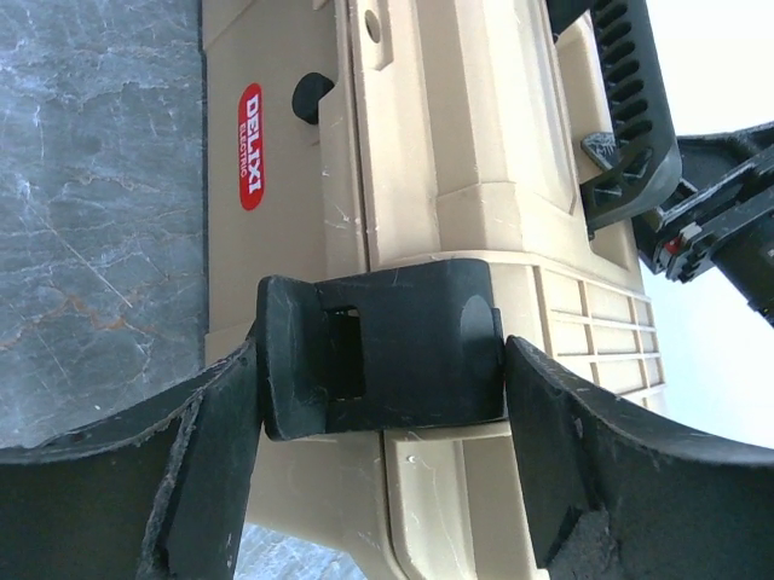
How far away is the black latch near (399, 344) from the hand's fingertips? Roughly 0.9cm.
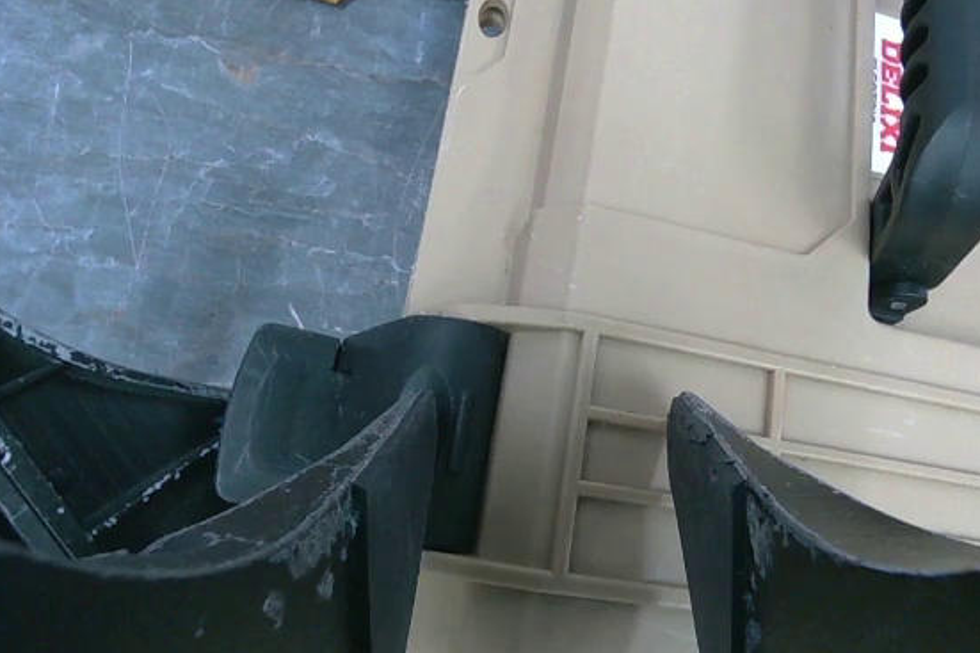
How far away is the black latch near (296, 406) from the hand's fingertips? Roughly 7.3cm.
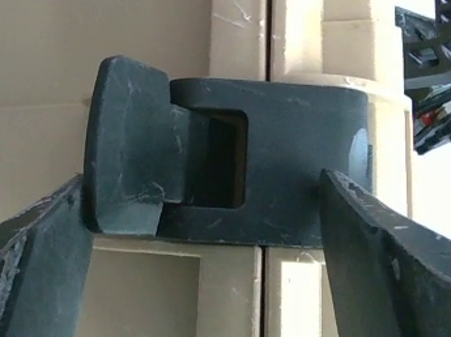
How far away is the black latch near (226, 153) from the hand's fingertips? Roughly 2.0cm.
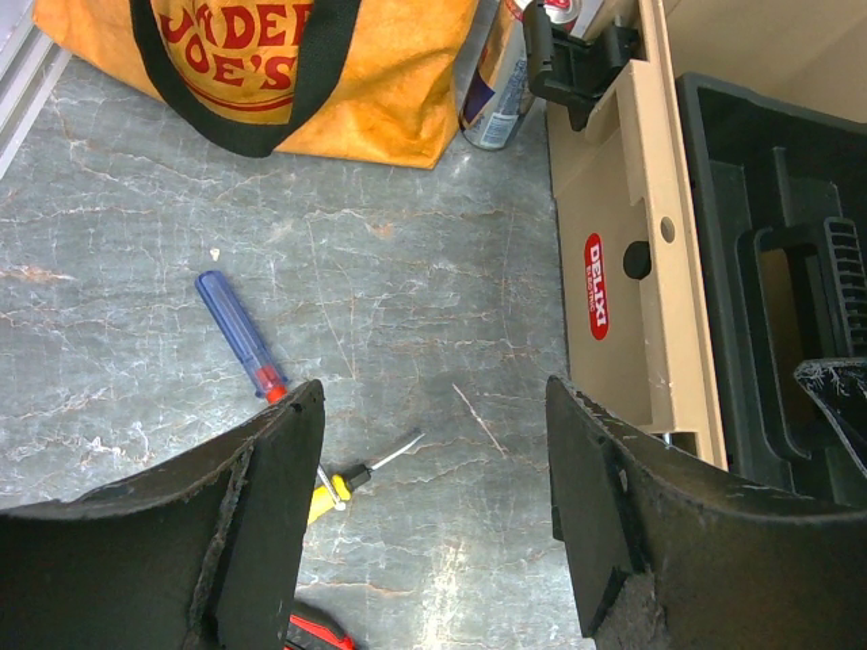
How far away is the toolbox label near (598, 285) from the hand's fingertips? Roughly 25.9cm.
